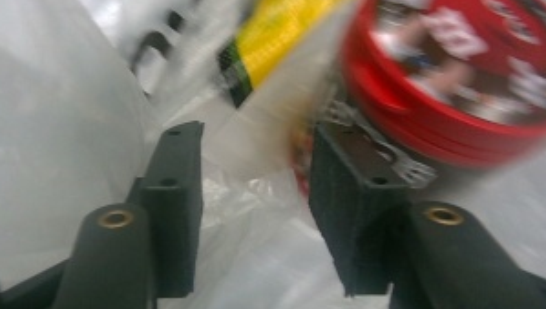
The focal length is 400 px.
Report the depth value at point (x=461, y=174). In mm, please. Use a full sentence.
Point (x=461, y=174) sits 107 mm from the camera.
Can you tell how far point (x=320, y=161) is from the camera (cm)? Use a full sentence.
Relative to the camera, point (x=320, y=161) sits at a depth of 9.9 cm.
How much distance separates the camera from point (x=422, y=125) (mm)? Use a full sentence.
In this image, the depth of point (x=422, y=125) is roughly 101 mm.
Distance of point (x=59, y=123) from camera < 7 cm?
nope
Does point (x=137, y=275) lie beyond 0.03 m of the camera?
yep
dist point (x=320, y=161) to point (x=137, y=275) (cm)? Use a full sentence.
The distance from point (x=320, y=161) to point (x=137, y=275) is 5.4 cm.
